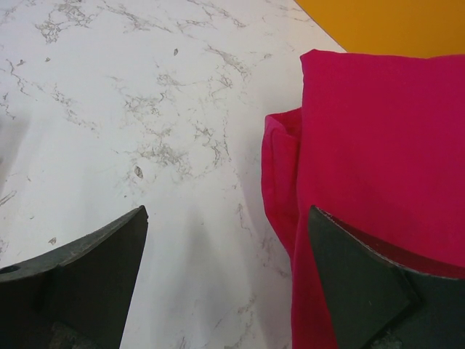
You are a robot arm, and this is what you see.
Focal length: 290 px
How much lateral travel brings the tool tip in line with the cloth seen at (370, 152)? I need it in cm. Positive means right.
8.4
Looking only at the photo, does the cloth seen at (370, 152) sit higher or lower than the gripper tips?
higher
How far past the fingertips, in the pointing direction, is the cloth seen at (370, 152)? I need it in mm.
36
